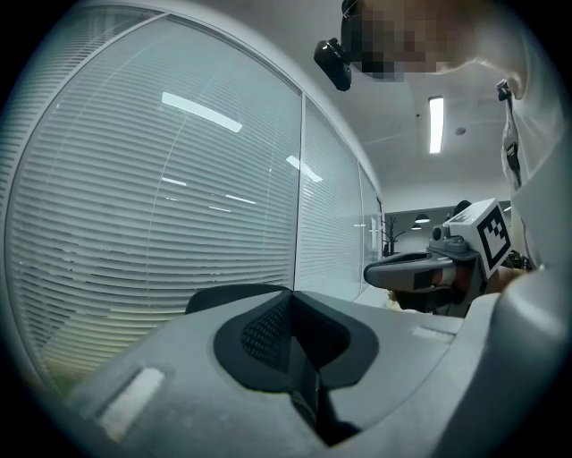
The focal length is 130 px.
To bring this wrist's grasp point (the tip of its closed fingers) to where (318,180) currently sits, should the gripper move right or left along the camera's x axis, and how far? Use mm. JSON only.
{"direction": "right", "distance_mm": 156}

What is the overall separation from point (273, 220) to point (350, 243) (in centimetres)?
77.9

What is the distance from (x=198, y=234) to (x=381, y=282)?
41.5cm

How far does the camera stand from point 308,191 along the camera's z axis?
683 mm

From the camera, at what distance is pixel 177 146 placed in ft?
0.94

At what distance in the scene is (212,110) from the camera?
1.151 ft

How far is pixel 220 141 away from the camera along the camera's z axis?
15.06 inches

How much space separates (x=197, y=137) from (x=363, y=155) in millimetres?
2066

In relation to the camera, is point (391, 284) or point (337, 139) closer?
point (391, 284)

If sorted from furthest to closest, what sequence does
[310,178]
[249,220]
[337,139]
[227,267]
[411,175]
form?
[411,175]
[337,139]
[310,178]
[249,220]
[227,267]

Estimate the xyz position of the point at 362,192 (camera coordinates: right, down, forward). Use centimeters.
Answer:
(80.6, -37.8, 139.3)

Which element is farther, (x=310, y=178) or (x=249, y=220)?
(x=310, y=178)

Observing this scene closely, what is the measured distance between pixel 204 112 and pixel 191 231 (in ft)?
1.34

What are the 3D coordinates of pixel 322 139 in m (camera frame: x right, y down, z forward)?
(0.223, -0.617, 0.854)

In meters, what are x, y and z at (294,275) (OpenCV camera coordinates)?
(0.016, 0.216, 0.563)

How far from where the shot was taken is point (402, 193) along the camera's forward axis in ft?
7.96

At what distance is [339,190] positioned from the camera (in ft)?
3.12

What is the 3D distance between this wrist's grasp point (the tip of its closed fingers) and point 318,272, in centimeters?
63.7

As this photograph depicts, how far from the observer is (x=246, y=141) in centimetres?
45.4

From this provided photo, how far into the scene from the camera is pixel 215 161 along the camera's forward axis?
375mm

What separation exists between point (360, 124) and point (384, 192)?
162.2cm

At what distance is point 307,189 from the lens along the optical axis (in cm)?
68.1

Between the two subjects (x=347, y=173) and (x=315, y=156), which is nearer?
(x=315, y=156)

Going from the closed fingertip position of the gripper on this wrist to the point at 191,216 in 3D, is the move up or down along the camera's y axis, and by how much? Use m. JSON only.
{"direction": "up", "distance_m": 0.082}

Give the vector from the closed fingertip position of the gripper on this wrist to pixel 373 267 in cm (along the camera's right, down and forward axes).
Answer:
(8.2, -0.7, 2.1)

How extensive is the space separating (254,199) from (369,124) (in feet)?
7.78

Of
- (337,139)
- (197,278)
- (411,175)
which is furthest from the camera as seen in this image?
(411,175)
